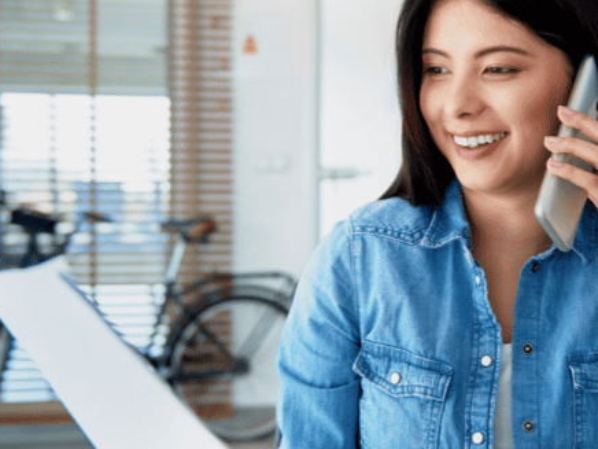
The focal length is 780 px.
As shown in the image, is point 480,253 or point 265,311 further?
point 265,311

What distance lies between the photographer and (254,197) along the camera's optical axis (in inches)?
155

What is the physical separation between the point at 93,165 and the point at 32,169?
0.29 metres

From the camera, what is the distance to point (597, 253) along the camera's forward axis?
927mm

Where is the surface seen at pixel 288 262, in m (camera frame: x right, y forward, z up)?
(-0.05, 3.98, -0.20)

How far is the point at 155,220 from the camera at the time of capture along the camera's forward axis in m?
3.88

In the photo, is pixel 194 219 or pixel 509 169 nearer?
pixel 509 169

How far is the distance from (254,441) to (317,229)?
1097 mm

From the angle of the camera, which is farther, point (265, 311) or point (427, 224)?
point (265, 311)

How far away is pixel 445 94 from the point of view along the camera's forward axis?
0.94m

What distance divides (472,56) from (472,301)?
0.29 m

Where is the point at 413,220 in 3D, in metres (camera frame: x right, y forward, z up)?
(0.14, 0.96, 0.00)

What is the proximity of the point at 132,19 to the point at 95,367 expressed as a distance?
366 cm

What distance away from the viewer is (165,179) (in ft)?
12.7

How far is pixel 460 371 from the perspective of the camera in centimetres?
88

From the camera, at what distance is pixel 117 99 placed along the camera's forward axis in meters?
3.86

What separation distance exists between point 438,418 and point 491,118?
0.35 meters

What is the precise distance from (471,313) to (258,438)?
2933 mm

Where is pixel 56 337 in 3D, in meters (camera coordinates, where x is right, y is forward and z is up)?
(-0.14, 0.45, -0.06)

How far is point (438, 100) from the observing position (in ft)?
3.10

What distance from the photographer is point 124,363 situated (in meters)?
0.44
